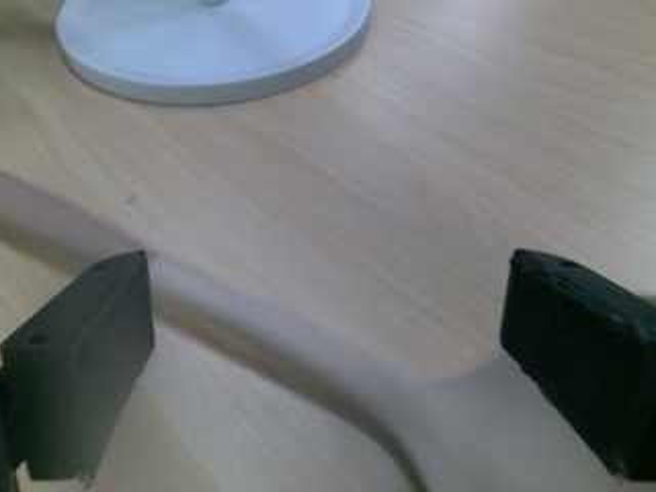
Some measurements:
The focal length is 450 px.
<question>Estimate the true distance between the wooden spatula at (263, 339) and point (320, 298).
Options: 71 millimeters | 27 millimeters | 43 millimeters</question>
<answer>27 millimeters</answer>
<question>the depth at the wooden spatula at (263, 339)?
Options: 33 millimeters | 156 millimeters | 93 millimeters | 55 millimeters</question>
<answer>156 millimeters</answer>
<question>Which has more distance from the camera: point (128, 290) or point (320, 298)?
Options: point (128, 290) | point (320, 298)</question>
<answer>point (320, 298)</answer>
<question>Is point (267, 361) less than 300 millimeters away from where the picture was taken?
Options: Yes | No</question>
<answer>Yes</answer>
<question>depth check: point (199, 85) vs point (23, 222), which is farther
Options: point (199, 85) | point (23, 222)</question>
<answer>point (199, 85)</answer>
